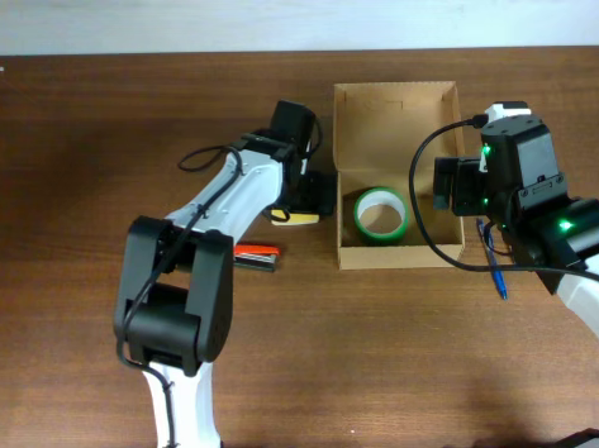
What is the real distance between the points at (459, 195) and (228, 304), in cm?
28.9
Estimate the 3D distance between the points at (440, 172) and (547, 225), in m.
0.19
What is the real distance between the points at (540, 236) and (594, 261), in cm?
5.0
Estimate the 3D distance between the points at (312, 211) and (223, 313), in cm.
34.8
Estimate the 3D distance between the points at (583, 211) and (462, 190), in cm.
17.5
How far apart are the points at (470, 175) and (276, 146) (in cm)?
23.2
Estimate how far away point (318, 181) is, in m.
0.88
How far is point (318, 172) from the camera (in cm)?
88.1
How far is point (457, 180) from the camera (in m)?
0.66
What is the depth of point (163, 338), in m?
0.52
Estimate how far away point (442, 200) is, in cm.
69.9
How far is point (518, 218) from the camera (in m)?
0.55
